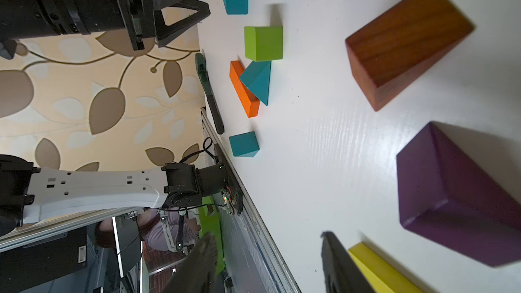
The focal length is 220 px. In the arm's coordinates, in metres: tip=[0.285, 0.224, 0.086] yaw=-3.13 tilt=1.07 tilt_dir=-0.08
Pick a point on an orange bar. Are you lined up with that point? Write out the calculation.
Orange bar: at (250, 102)
Where the gripper would land if lowered vertically: (390, 185)
Error right in the image ≈ -0.186 m
Error up in the image ≈ -0.001 m
Image right, in the arm's axes = (cos(yaw), sin(yaw)) = (cos(-3.13), sin(-3.13)) = (-1.000, -0.012)
Image up, in the arm's axes = (-sin(yaw), cos(yaw)) = (0.012, -1.000)
Move = error right × image right + error up × image up = -0.186 × (-1.000, -0.012) + (-0.001) × (0.012, -1.000) = (0.186, 0.003) m
Goal = tip + move = (0.285, 0.224) + (0.186, 0.003) = (0.471, 0.227) m
Distance to move = √(0.186² + 0.003²) = 0.186 m
Lined up (within 0.02 m)? 0.186 ≥ 0.02, so no
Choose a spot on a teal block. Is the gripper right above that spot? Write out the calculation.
Teal block: at (254, 77)
Where the gripper would land if lowered vertically: (390, 185)
Error right in the image ≈ -0.158 m
Error up in the image ≈ 0.035 m
Image right, in the arm's axes = (cos(yaw), sin(yaw)) = (cos(-3.13), sin(-3.13)) = (-1.000, -0.012)
Image up, in the arm's axes = (-sin(yaw), cos(yaw)) = (0.012, -1.000)
Move = error right × image right + error up × image up = -0.158 × (-1.000, -0.012) + 0.035 × (0.012, -1.000) = (0.158, -0.033) m
Goal = tip + move = (0.285, 0.224) + (0.158, -0.033) = (0.443, 0.191) m
Distance to move = √(0.158² + (-0.033)²) = 0.161 m
Lined up (within 0.02 m)? 0.161 ≥ 0.02, so no
